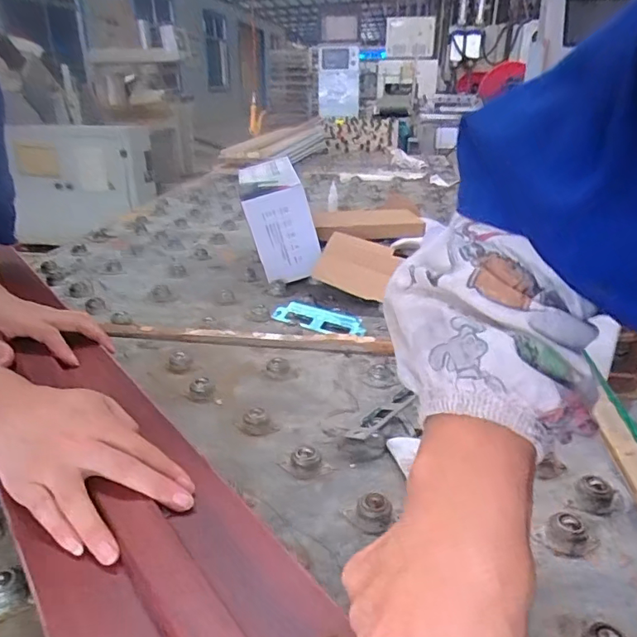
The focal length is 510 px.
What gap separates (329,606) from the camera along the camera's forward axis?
29.0 centimetres

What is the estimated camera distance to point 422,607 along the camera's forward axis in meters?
0.20

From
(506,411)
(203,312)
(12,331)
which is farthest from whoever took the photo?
(203,312)

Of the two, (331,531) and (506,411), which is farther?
(331,531)

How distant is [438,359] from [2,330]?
497 mm

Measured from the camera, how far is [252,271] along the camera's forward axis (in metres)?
0.90

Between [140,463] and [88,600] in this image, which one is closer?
[88,600]

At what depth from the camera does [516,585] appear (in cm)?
20.1

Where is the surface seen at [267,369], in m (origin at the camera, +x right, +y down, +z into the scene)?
(-0.058, 0.058, 0.590)

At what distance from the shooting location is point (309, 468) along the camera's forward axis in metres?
0.44

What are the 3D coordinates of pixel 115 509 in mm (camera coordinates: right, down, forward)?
(-134, 126, 340)

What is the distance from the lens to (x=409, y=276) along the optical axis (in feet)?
0.96

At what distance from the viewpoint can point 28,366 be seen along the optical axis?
0.52m

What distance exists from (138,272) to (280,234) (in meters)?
0.27

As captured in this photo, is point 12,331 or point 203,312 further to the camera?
point 203,312

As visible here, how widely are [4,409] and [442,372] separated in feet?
1.07

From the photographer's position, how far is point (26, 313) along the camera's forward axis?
562 mm

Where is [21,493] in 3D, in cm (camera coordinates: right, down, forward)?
(-20.0, 11.8, 34.7)

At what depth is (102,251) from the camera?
1.02 meters

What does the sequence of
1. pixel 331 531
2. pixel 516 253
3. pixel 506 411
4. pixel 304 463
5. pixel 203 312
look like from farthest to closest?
pixel 203 312
pixel 304 463
pixel 331 531
pixel 516 253
pixel 506 411

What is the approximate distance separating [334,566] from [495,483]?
0.19 m

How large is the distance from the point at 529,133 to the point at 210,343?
500 mm

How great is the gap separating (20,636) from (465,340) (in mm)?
323
